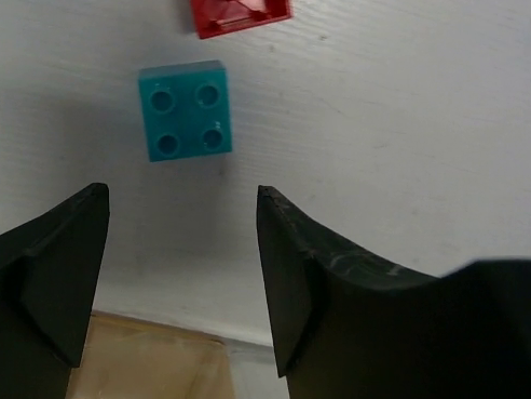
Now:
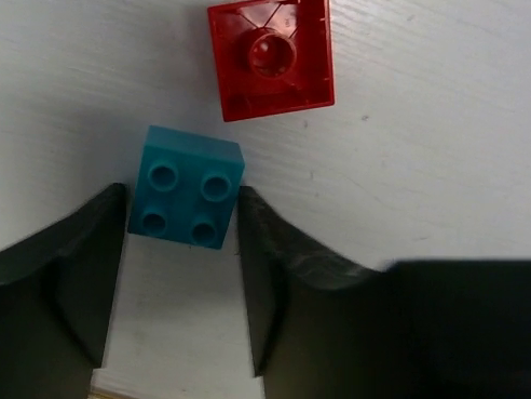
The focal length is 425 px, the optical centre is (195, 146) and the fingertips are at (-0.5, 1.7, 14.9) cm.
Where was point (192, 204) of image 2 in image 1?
[194, 116]
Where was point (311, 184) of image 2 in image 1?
[281, 103]
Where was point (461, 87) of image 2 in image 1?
[401, 4]
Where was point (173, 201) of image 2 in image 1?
[177, 119]
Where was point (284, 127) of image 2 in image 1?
[253, 51]
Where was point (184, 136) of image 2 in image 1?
[171, 67]
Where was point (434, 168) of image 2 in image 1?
[386, 80]
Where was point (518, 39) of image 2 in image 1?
out of view
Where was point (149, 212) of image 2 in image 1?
[161, 136]
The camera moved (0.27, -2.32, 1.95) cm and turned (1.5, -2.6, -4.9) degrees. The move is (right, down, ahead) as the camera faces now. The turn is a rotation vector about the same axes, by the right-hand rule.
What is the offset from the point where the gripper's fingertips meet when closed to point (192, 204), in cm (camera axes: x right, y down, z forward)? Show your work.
Same point in image 1: (194, 116)
Lens distortion: small
Without the rotation = (194, 116) rotated by (-1.5, 2.6, 4.9) degrees = (215, 128)
Disparity in y = 128 - 204 = -76 px
Pixels from centre = 128 - 146 = -18 px
Depth = (focal length × move down - pixels from centre × move ahead) / disparity = (425 × (-2.32) - (-18) × 1.95) / (-76) = (-986 - (-35.1)) / (-76) = -950.9 / (-76) = 12.5 cm
Right of the camera = (x - centre x) × depth / focal length = (192 - 195) × 12.5 / 425 = -0.1 cm
Down from the camera = (y - centre y) × depth / focal length = (204 - 146) × 12.5 / 425 = 1.7 cm
Offset = (right, down, depth) - fingertips = (-0.1, 1.7, 12.5) - (-0.5, 1.7, 14.9) = (0.4, 0.0, -2.4) cm
Between the fingers? no
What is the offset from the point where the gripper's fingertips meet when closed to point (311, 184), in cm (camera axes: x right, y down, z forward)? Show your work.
Same point in image 1: (281, 103)
Lens distortion: small
Without the rotation = (281, 103) rotated by (-1.5, 2.6, 4.9) degrees = (304, 122)
Disparity in y = 122 - 184 = -62 px
Pixels from centre = 122 - 146 = -24 px
Depth = (focal length × move down - pixels from centre × move ahead) / disparity = (425 × (-2.32) - (-24) × 1.95) / (-62) = (-986 - (-46.8)) / (-62) = -939.2 / (-62) = 15.1 cm
Right of the camera = (x - centre x) × depth / focal length = (311 - 195) × 15.1 / 425 = 4.1 cm
Down from the camera = (y - centre y) × depth / focal length = (184 - 146) × 15.1 / 425 = 1.4 cm
Offset = (right, down, depth) - fingertips = (4.1, 1.4, 15.1) - (-0.5, 1.7, 14.9) = (4.6, -0.3, 0.2) cm
Between the fingers? maybe
